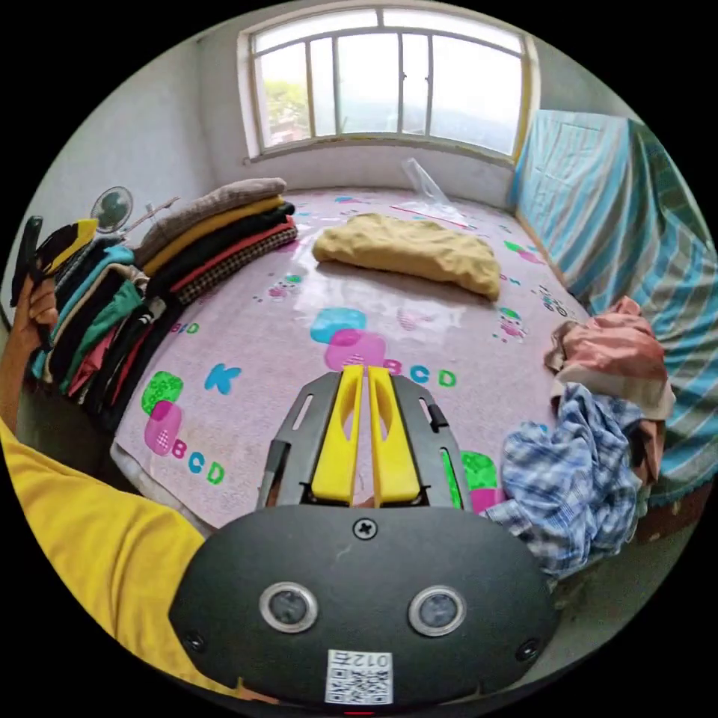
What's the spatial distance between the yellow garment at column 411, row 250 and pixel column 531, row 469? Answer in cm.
71.1cm
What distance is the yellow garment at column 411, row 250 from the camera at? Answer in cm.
64.6cm
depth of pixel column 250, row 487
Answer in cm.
34.1cm
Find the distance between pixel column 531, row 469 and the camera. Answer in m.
0.303m
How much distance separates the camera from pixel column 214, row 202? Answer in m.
0.530m
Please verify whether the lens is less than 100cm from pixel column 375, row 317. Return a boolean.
true
